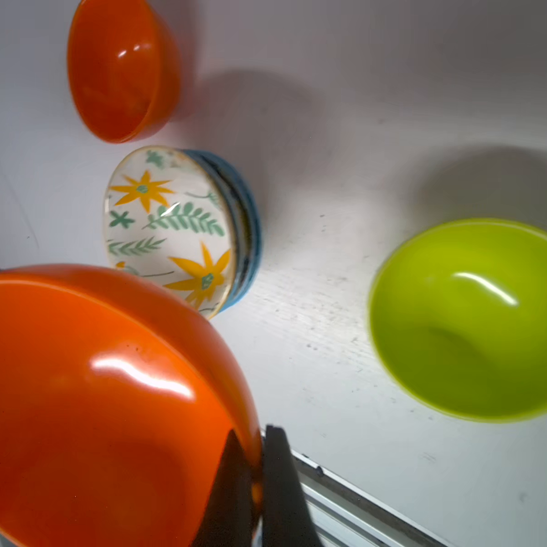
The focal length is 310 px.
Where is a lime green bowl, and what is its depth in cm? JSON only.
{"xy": [488, 308], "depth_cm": 20.3}
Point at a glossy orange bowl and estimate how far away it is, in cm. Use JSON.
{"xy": [124, 61], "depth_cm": 28.3}
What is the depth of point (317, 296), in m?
0.268
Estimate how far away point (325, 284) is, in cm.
26.3
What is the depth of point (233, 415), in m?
0.074
